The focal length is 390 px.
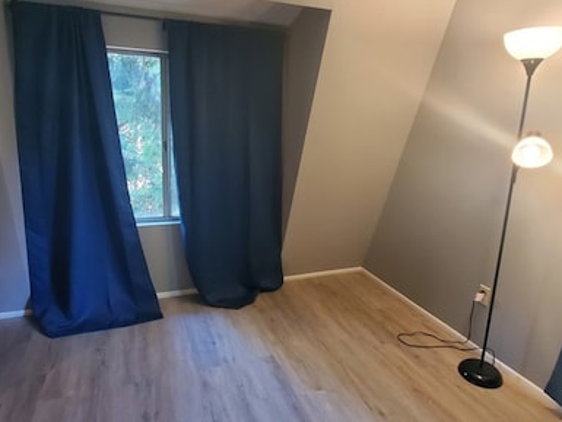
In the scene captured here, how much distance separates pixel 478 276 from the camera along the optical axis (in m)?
2.46

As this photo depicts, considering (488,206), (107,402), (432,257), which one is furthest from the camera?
(432,257)

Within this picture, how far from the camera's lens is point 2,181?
2204mm

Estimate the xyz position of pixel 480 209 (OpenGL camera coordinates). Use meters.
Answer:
(1.20, 0.01, -2.41)

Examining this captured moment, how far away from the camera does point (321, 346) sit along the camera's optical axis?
245cm

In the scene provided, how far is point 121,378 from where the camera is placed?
6.80 feet

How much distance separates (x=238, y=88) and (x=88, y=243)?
144cm

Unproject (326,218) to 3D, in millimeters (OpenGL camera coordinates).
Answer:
(362, -54, -3196)

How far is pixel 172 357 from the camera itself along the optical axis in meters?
2.28

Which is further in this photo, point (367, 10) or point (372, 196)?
point (372, 196)

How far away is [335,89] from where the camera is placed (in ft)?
8.17

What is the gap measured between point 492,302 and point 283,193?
1556mm

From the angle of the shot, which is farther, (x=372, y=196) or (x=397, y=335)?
(x=372, y=196)

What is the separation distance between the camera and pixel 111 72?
2526 mm

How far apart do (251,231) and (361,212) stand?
0.94m

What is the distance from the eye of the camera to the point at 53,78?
2237mm

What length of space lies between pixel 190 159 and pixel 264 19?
110 centimetres

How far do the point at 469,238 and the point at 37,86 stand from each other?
2777 mm

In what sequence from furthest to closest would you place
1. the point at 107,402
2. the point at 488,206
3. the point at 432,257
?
1. the point at 432,257
2. the point at 488,206
3. the point at 107,402

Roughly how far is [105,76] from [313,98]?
4.25ft

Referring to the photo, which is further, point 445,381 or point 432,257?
point 432,257

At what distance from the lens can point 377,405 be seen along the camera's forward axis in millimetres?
1984

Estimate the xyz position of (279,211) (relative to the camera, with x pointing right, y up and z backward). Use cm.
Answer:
(-2, 0, -309)
